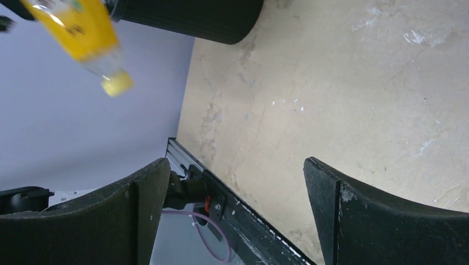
**Left or right: which direction should I push the yellow bottle near (x=75, y=20) to close its gap with the photo's centre line?**
Right

**Sliding the yellow cap near (x=118, y=84) straight sideways out of the frame, which way is the shorter trip, left or right?**
Left

